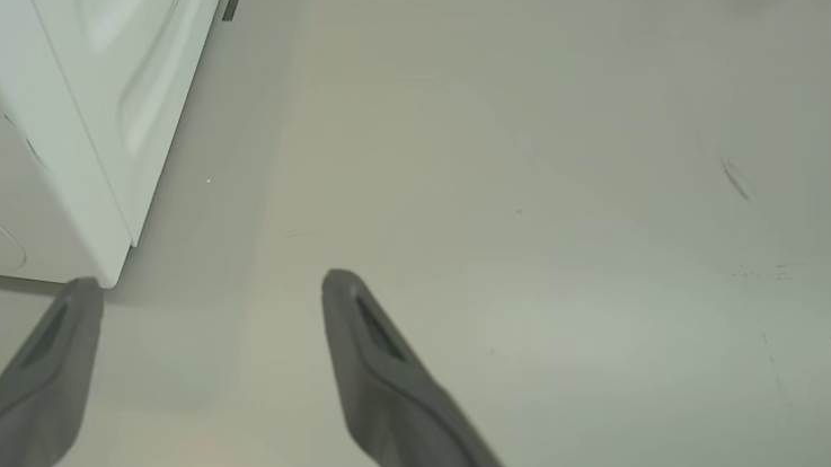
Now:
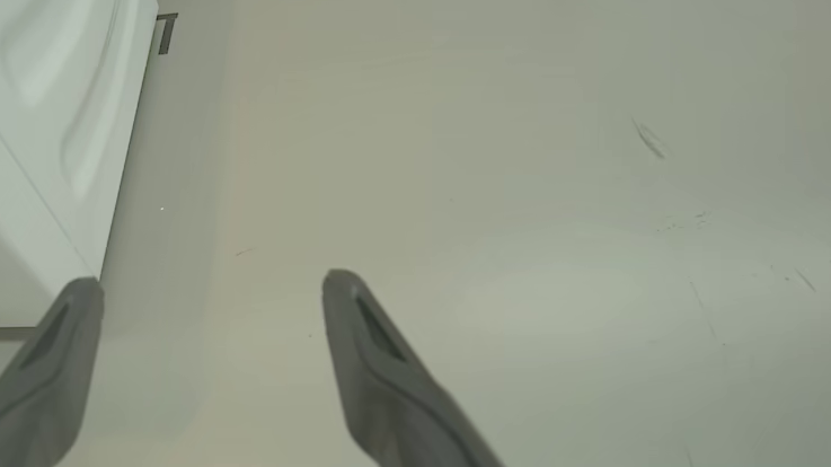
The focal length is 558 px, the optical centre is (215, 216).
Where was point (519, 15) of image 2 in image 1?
[610, 28]
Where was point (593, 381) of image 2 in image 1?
[653, 426]
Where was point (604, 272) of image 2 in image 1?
[677, 312]
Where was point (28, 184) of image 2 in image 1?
[85, 134]
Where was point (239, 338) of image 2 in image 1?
[278, 327]
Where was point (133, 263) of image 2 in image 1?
[174, 233]
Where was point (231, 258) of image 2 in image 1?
[278, 242]
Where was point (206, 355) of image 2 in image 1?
[241, 339]
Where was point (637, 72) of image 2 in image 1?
[732, 106]
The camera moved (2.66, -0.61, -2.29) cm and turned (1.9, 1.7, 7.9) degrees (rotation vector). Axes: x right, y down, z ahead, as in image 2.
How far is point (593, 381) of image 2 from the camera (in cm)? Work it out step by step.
Match in image 1: (653, 426)
Lens distortion: too large to triangulate
Depth by eye ≈ 36.7 cm
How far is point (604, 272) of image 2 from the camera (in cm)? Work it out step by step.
Match in image 1: (677, 312)
Lens distortion: too large to triangulate
Depth by eye ≈ 41.0 cm
